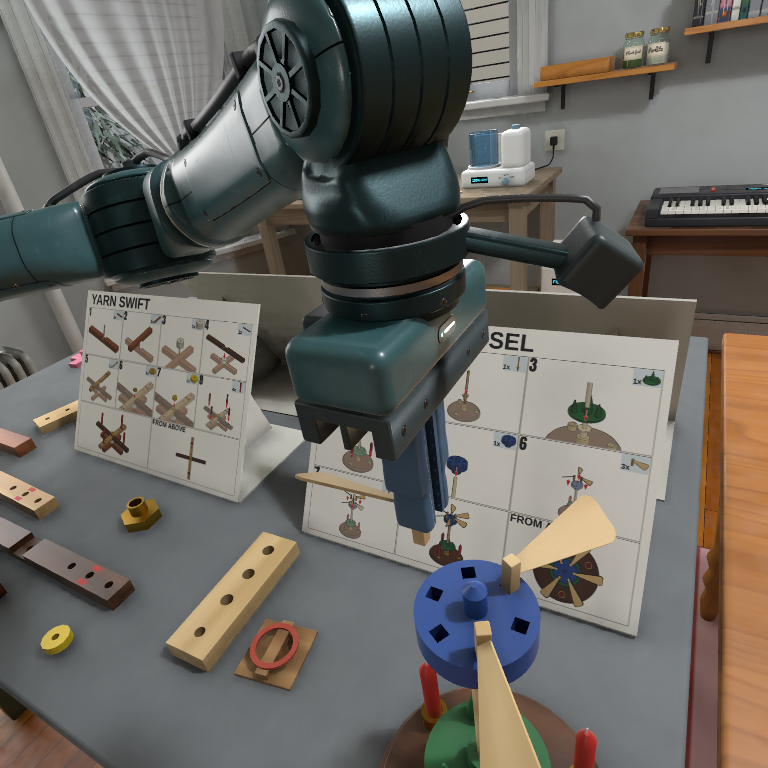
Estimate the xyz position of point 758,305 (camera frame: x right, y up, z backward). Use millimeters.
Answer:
(1614, 338, -2271)

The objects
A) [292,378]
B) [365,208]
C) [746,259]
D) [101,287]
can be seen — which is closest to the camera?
[365,208]

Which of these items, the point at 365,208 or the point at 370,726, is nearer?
the point at 365,208

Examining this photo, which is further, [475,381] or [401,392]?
[475,381]

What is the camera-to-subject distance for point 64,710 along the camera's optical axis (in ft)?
1.812

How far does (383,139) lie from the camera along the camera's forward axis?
183 mm

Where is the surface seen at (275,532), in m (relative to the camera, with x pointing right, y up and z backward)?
(-0.152, -0.208, -0.739)

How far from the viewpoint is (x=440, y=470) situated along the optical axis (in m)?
0.288

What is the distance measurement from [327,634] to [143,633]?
0.224 m

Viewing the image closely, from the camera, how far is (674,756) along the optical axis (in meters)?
0.444

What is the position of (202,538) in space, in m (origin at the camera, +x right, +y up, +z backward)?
(-0.258, -0.219, -0.748)

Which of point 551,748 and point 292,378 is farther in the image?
point 551,748

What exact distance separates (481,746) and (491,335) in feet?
1.427

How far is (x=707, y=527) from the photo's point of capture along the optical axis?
1.576 meters

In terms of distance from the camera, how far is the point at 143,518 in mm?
778

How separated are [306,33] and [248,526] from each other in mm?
693

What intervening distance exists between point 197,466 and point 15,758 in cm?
104.9

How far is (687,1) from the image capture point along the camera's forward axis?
1907 mm

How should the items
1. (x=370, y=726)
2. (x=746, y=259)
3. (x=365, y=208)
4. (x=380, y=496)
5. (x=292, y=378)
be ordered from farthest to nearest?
(x=746, y=259)
(x=370, y=726)
(x=380, y=496)
(x=292, y=378)
(x=365, y=208)

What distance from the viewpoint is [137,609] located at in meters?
0.654

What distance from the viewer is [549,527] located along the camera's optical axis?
326 mm

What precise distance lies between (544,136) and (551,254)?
2.473 m

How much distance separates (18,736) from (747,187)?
9.140 ft
